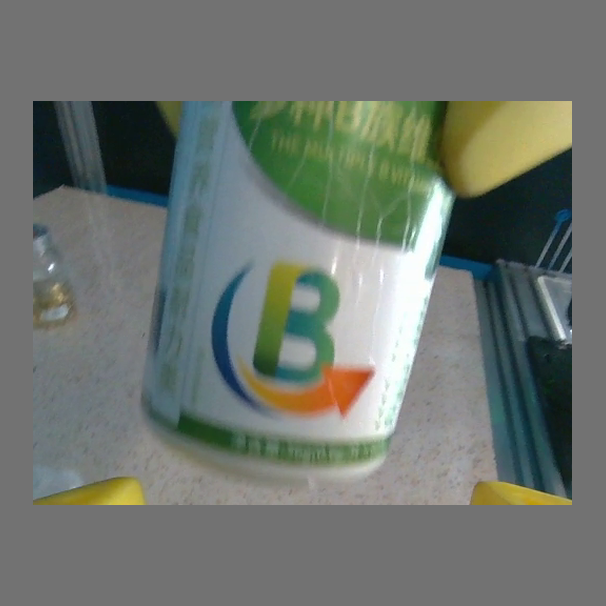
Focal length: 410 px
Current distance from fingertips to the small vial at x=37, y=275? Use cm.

39.7 cm.

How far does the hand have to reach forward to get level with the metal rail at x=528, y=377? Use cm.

Around 31.4 cm to go.

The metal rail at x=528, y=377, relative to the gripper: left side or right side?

Right, no doubt.

